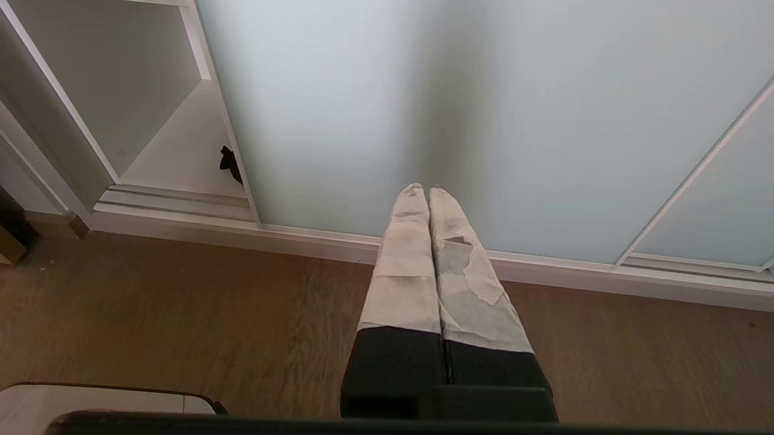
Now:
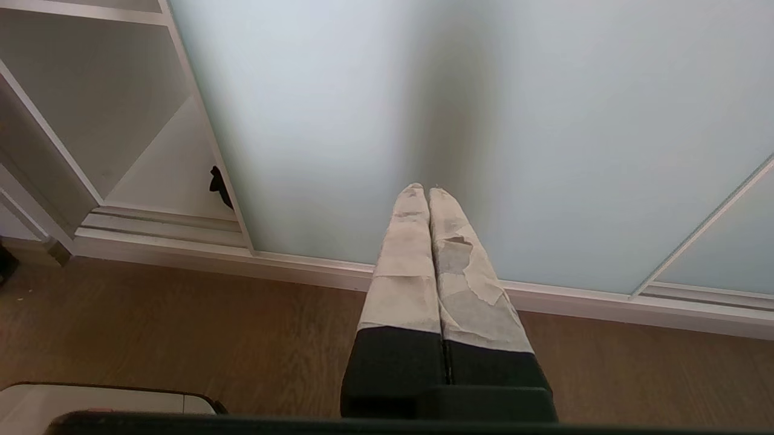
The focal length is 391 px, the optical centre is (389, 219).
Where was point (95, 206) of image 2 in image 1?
[112, 184]
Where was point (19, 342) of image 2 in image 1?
[44, 307]
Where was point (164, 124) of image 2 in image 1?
[174, 108]
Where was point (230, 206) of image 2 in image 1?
[240, 183]
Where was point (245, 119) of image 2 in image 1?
[259, 94]
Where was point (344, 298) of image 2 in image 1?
[348, 269]
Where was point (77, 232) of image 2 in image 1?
[95, 207]
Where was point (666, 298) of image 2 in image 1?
[648, 268]
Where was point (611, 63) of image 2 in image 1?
[589, 40]
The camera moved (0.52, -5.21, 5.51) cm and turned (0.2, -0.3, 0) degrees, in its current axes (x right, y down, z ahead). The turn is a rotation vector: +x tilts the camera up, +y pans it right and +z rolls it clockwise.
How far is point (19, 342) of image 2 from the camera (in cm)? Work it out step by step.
Same point in image 1: (44, 307)
Lens distortion: small
Corrected for the turn = (44, 307) rotated by (-0.2, 0.3, 0) degrees = (47, 308)
Disparity in y = 308 - 342 = -34 px
Pixels from centre = 308 - 219 = 89 px
Depth = (focal length · move down - pixels from centre · move ahead) / disparity = (391 · (-5.21) - 89 · 5.51) / (-34) = (-2037.11 - 490.39) / (-34) = -2527.5 / (-34) = 74.3 cm
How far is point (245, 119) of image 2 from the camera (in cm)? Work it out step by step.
Same point in image 1: (259, 94)
Lens distortion: small
Corrected for the turn = (259, 94) rotated by (-0.2, 0.3, 0) degrees = (261, 96)
Disparity in y = 96 - 119 = -23 px
Pixels from centre = 96 - 219 = -123 px
Depth = (focal length · move down - pixels from centre · move ahead) / disparity = (391 · (-5.21) - (-123) · 5.51) / (-23) = (-2037.11 - (-677.73)) / (-23) = -1359.38 / (-23) = 59.1 cm
